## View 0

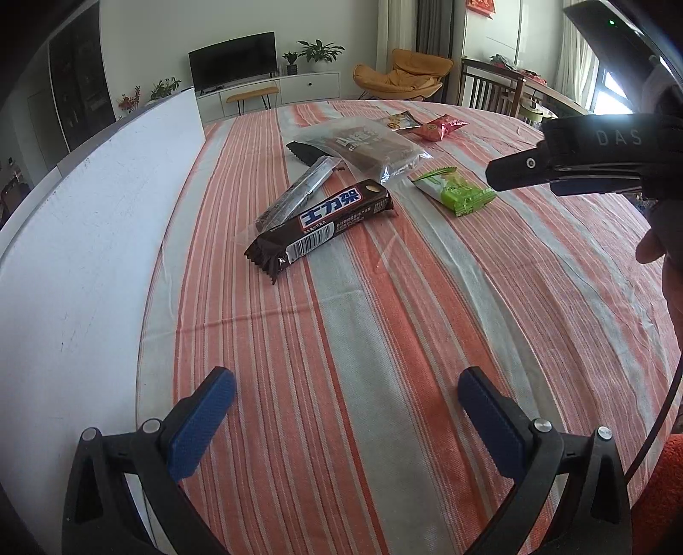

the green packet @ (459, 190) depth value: 195 mm
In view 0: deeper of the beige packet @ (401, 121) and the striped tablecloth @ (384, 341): the beige packet
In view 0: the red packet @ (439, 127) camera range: 272 mm
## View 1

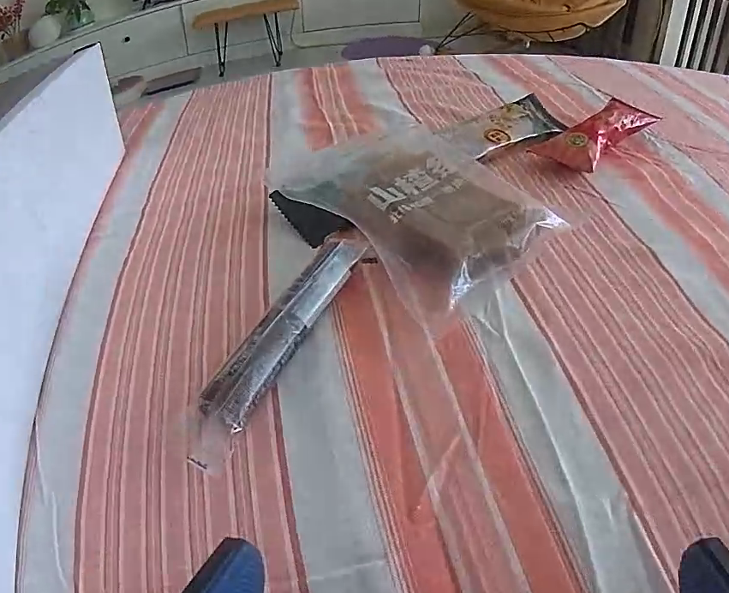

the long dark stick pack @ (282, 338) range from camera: 197 mm
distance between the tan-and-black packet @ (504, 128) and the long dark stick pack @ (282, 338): 220 mm
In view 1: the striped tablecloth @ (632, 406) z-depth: 173 mm
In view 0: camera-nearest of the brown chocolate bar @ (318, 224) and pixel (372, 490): pixel (372, 490)
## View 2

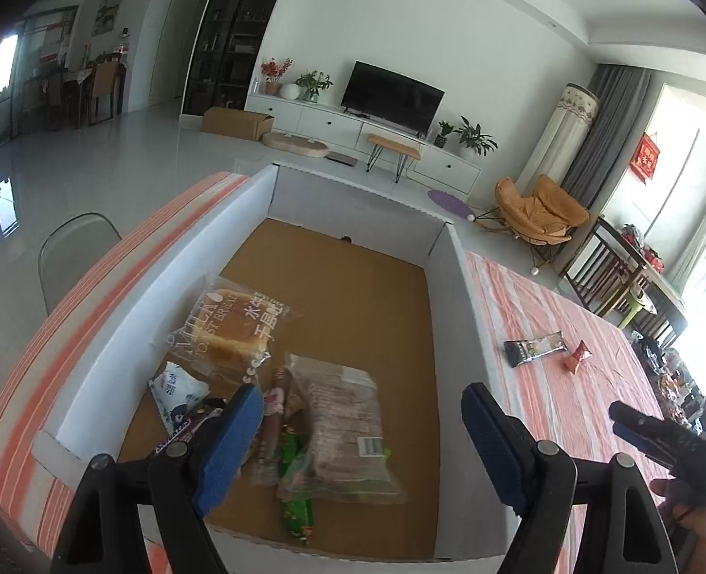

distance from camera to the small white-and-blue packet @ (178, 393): 196 mm
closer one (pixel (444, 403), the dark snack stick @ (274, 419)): the dark snack stick @ (274, 419)
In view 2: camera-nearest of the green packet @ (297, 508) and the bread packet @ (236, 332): the green packet
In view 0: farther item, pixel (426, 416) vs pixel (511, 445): pixel (426, 416)
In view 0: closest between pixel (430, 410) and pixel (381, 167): pixel (430, 410)
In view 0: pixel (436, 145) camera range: 280 mm
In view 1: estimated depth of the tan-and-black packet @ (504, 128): 330 mm
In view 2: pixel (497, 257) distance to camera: 1992 mm
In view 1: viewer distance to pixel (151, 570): 143 mm
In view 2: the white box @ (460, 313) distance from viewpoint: 313 mm
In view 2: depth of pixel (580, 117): 1811 mm
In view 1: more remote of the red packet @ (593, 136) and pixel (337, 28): pixel (337, 28)
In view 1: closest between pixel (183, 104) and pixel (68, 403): pixel (68, 403)
